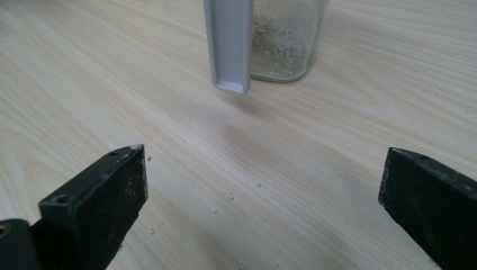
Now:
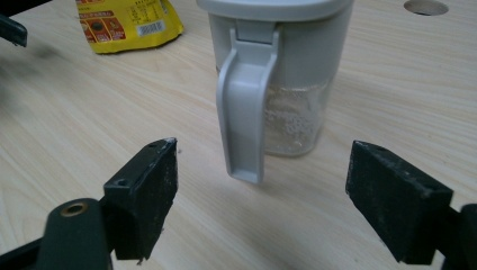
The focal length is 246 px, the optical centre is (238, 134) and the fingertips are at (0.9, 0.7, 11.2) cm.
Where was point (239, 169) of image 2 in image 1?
[224, 80]
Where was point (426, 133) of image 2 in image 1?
[422, 68]
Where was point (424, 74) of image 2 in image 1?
[424, 16]
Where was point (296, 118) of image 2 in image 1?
[288, 30]
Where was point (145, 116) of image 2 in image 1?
[131, 43]
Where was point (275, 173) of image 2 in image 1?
[261, 97]
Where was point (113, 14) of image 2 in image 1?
out of view
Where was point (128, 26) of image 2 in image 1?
out of view
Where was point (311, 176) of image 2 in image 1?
[300, 100]
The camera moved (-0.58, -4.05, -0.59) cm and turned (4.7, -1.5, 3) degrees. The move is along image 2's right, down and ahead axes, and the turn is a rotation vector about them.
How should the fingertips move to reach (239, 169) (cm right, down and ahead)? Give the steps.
Same point in image 1: (224, 80)
Lens distortion: small
Without the rotation = (224, 80) rotated by (-4.7, 1.5, -3) degrees = (228, 101)
Disparity in y = 101 - 169 = -68 px
Pixels from centre = 101 - 134 = -33 px
Depth = (focal length · move down - pixels from centre · move ahead) / disparity = (246 · (-4.05) - (-33) · (-0.59)) / (-68) = (-996.3 - 19.47) / (-68) = -1015.77 / (-68) = 14.9 cm
Right of the camera = (x - centre x) · depth / focal length = (239 - 238) · 14.9 / 246 = 0.1 cm
Down from the camera = (y - centre y) · depth / focal length = (169 - 134) · 14.9 / 246 = 2.1 cm
From the fingertips = (right, down, depth) - fingertips = (0.1, 2.1, 14.9) - (0.9, 0.7, 11.2) = (-0.8, 1.4, 3.7) cm
Would the fingertips close on that exact spot? no
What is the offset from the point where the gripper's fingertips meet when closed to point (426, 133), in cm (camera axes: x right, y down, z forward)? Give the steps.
Same point in image 1: (422, 68)
Lens distortion: small
Without the rotation = (422, 68) rotated by (-4.7, 1.5, -3) degrees = (425, 79)
Disparity in y = 79 - 133 = -54 px
Pixels from centre = 79 - 134 = -55 px
Depth = (focal length · move down - pixels from centre · move ahead) / disparity = (246 · (-4.05) - (-55) · (-0.59)) / (-54) = (-996.3 - 32.45) / (-54) = -1028.75 / (-54) = 19.1 cm
Right of the camera ≈ 14.9 cm
Down from the camera ≈ -0.1 cm
From the fingertips = (right, down, depth) - fingertips = (14.9, -0.1, 19.1) - (0.9, 0.7, 11.2) = (14.0, -0.8, 7.9) cm
Would the fingertips close on that exact spot? no
